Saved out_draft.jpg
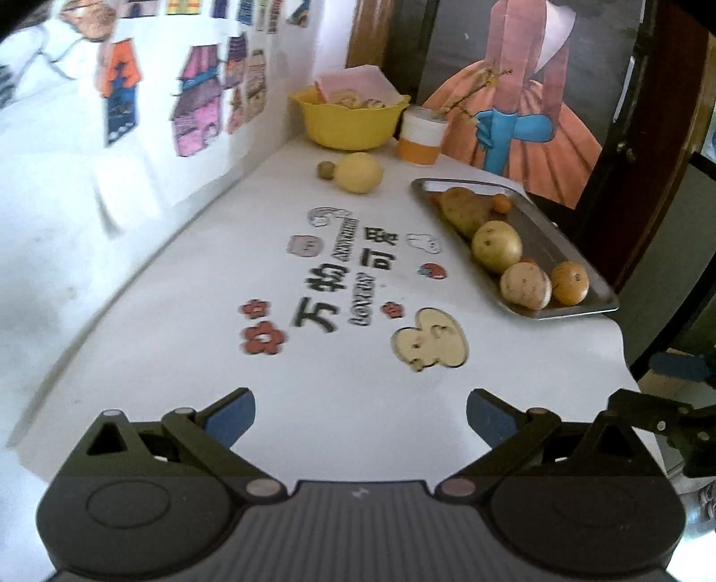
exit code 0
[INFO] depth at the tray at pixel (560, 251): 40.1cm
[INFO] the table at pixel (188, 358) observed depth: 19.8cm
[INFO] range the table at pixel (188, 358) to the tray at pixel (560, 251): 45.9cm
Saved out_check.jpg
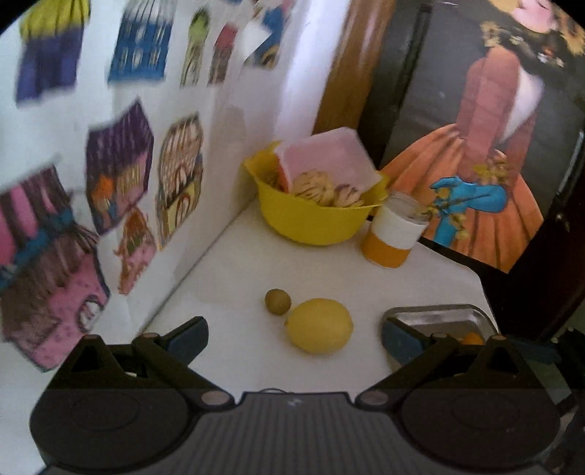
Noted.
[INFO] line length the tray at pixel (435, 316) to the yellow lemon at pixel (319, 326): 19.7cm
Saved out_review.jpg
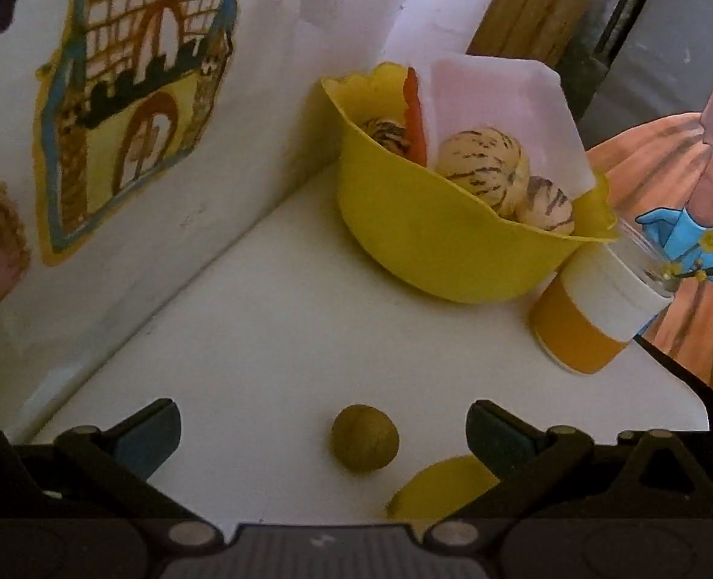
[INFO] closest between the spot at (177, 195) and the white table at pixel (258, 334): the spot at (177, 195)
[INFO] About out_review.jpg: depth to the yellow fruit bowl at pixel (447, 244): 23.9cm
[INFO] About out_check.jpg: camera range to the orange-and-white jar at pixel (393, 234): 37.3cm
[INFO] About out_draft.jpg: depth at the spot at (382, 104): 48.1cm
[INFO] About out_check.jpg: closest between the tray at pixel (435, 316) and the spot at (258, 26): the spot at (258, 26)
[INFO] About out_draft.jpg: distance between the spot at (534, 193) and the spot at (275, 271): 93.1cm
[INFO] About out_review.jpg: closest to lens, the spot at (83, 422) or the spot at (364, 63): the spot at (83, 422)
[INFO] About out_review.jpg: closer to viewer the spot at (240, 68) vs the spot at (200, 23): the spot at (200, 23)
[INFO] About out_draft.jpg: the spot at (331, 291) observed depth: 27.1cm
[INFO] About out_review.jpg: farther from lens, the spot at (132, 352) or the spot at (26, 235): the spot at (132, 352)
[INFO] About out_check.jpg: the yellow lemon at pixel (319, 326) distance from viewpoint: 23.6cm
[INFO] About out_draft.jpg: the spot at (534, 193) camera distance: 89.0cm
